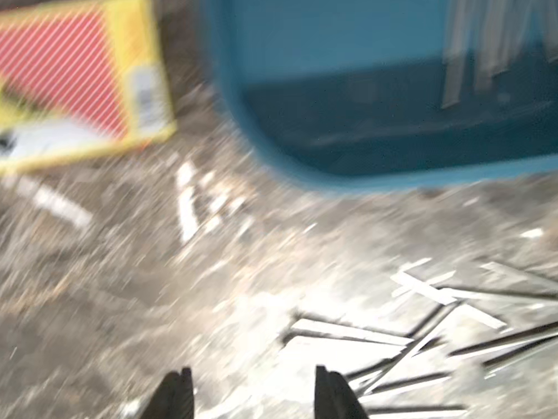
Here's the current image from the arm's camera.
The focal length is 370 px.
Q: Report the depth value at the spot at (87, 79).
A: approximately 16.6 cm
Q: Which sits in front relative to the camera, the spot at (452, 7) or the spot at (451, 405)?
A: the spot at (452, 7)
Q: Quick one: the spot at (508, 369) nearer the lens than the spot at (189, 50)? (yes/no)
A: no
